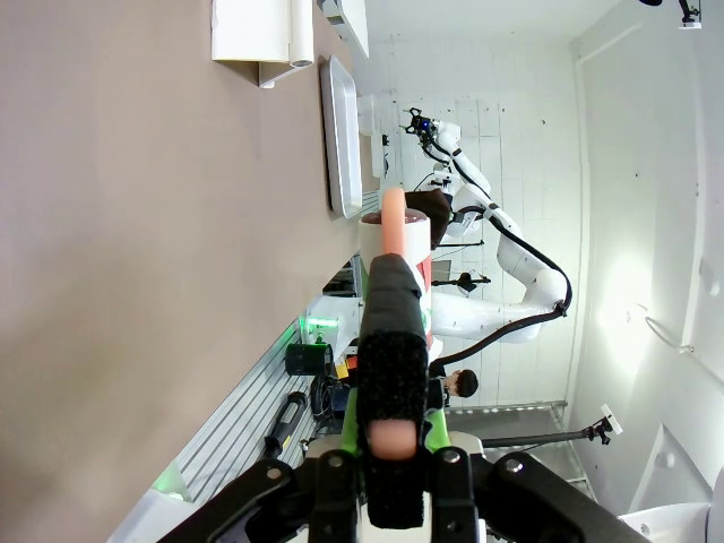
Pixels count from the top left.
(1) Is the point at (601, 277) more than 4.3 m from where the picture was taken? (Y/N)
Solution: N
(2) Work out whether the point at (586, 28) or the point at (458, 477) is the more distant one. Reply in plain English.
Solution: The point at (586, 28) is the farther one.
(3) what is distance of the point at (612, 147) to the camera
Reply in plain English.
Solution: The point at (612, 147) sits about 2.81 m away.
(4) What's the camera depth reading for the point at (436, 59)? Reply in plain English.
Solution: That's 3.68 m.
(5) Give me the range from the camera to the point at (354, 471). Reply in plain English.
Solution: That's 0.10 m.
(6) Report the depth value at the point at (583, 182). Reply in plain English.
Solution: 3.53 m or so.
